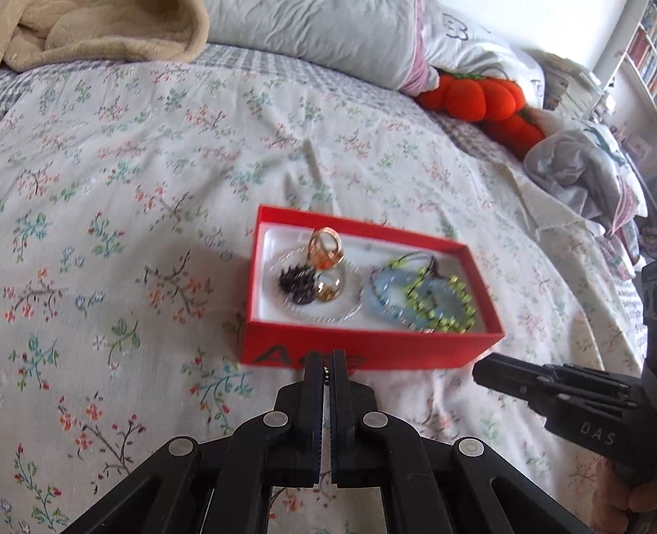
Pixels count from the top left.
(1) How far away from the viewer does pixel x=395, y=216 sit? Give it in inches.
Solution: 13.0
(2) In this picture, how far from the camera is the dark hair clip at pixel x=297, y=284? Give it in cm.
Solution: 18.1
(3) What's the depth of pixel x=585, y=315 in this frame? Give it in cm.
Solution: 35.8
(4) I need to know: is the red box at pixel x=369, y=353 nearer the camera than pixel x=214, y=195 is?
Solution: yes
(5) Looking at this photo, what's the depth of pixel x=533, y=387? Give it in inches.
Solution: 5.3
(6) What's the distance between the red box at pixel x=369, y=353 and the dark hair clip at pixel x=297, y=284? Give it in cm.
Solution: 6.1
